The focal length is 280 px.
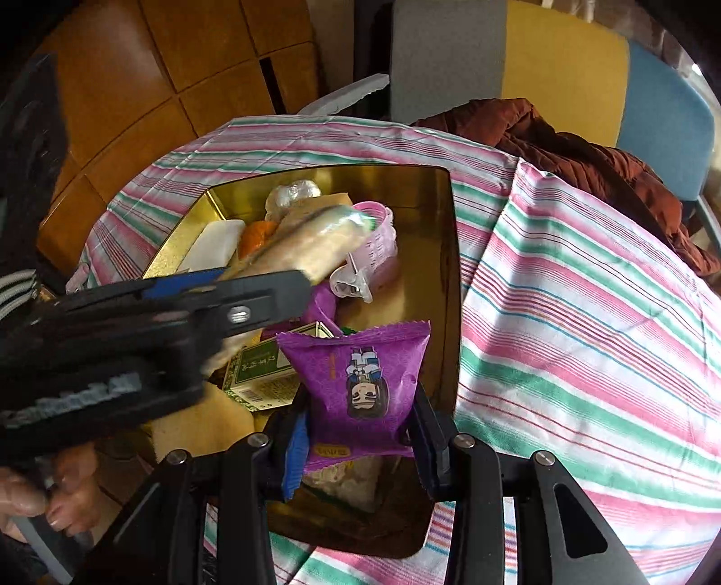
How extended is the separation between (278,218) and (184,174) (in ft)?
1.341

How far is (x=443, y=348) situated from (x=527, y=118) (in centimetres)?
50.4

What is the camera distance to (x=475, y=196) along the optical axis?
0.262 metres

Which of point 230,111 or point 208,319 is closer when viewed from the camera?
point 208,319

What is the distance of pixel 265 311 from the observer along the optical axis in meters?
0.088

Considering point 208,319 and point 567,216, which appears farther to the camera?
point 567,216

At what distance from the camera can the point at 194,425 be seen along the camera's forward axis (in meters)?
0.113

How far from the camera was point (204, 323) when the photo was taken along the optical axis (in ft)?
0.220

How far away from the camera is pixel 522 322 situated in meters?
0.191

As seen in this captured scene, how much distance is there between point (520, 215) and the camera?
0.251 m

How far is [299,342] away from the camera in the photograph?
0.327 feet

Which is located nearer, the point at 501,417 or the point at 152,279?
the point at 152,279

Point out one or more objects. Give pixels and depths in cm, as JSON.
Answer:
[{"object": "striped tablecloth", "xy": [586, 293], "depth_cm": 19.0}, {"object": "purple snack pouch", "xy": [361, 383], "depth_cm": 9.2}]

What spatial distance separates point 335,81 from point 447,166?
1.233m

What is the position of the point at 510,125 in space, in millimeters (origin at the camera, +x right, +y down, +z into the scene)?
(275, -346, 360)

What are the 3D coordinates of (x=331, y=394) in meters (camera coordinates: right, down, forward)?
(-0.009, 0.027, 0.091)

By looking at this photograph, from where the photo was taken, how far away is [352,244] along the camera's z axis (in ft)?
0.413

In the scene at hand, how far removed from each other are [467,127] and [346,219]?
0.441m
